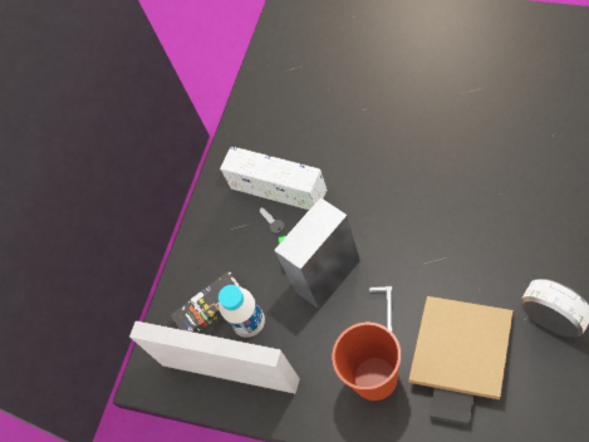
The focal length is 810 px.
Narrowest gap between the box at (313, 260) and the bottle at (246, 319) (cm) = 5.3
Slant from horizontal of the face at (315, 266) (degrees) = 90
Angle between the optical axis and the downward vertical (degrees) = 29
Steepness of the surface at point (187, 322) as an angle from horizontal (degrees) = 1
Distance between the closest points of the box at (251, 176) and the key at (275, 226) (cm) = 1.7
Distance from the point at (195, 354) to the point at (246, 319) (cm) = 8.7
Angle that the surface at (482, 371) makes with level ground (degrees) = 8
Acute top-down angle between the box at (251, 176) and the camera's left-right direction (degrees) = 22
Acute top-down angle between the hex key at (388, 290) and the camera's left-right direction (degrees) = 88
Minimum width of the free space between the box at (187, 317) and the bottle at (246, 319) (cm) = 1.1
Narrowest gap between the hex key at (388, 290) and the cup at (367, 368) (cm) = 2.1
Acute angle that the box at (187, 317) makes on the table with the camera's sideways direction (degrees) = 37
